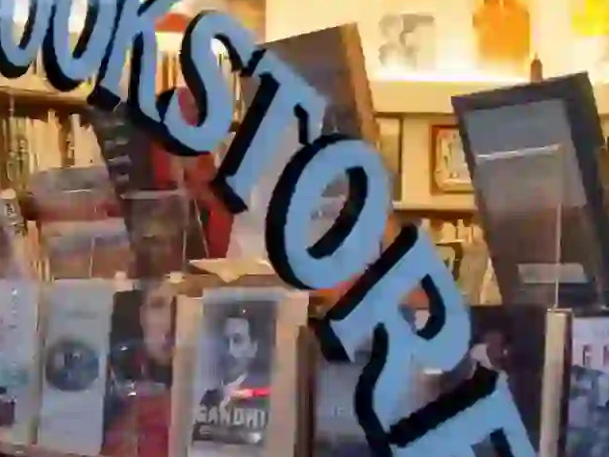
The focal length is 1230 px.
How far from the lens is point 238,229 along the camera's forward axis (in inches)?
62.3

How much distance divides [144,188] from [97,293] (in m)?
0.18

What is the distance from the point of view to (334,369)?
149cm

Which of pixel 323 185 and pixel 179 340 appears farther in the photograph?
pixel 179 340

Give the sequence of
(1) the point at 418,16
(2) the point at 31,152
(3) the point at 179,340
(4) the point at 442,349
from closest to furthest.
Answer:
(4) the point at 442,349, (3) the point at 179,340, (2) the point at 31,152, (1) the point at 418,16

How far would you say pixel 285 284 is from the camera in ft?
4.86

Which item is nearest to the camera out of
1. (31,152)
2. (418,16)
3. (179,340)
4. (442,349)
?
(442,349)

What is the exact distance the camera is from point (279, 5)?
1669mm

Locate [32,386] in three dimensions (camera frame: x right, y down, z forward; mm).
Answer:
(-417, 242, 1862)

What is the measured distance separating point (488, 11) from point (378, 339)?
2029 mm

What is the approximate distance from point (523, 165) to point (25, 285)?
856 mm

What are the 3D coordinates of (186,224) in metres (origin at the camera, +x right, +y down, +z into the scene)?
(-0.17, -0.01, 1.73)

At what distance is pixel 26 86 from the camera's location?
184 cm

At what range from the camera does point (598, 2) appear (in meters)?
2.77

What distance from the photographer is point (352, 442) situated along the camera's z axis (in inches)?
57.2

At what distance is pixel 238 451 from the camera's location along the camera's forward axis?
1595 mm

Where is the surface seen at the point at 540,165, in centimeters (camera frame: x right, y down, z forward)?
(27, -7, 140)

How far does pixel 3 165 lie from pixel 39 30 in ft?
1.46

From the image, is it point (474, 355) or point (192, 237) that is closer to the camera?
point (474, 355)

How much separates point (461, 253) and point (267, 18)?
45cm

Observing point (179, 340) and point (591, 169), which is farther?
point (179, 340)

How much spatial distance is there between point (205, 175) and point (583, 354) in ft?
1.78

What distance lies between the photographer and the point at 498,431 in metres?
1.29
